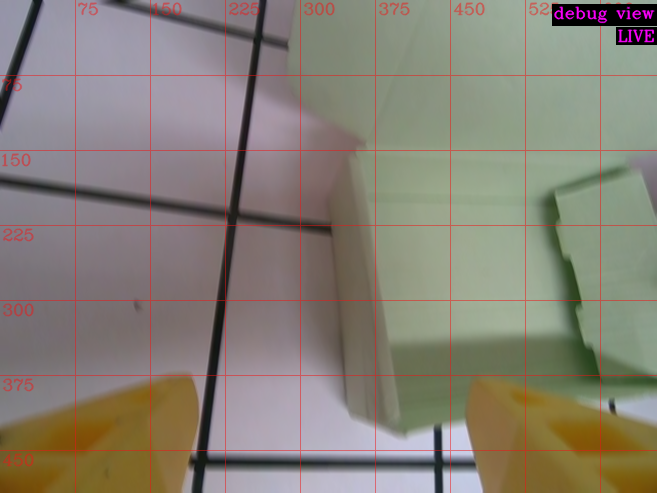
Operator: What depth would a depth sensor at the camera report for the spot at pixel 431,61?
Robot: 13 cm.
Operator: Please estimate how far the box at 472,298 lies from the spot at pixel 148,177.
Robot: 16 cm.
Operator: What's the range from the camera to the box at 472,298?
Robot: 20 cm.
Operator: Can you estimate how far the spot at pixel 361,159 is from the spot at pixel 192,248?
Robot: 8 cm.
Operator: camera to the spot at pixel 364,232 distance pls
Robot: 15 cm.
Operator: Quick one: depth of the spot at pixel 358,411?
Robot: 16 cm.
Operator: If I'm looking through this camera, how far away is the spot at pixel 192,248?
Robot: 17 cm.
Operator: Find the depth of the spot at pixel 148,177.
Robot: 18 cm.
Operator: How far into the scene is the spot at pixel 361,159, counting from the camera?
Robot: 17 cm.
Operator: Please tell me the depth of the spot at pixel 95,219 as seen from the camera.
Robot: 17 cm.
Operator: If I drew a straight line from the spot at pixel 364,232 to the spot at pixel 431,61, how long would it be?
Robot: 6 cm.
